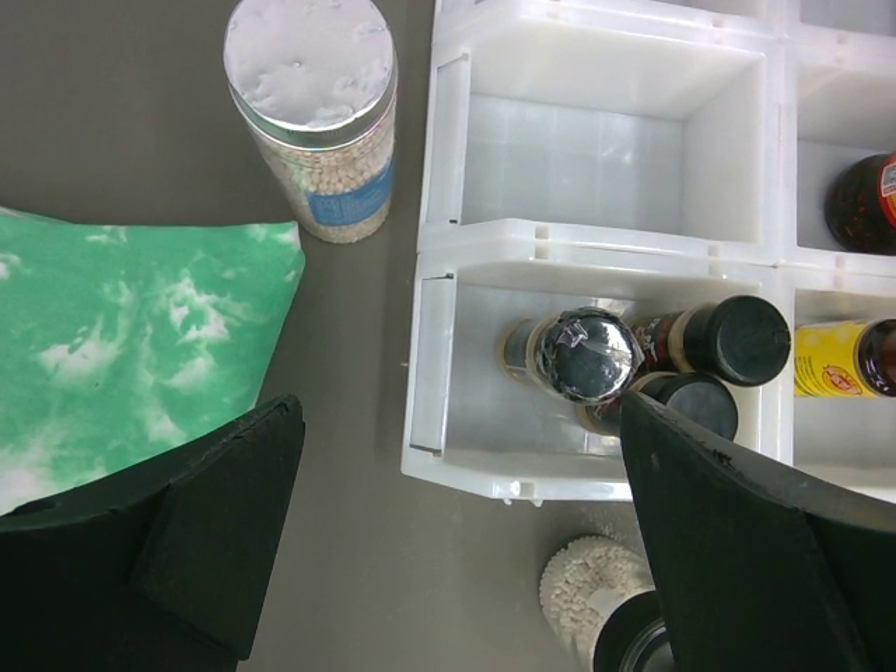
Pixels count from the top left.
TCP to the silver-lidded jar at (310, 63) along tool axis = 10.3 centimeters
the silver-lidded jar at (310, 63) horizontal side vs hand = left
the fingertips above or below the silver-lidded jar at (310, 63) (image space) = below
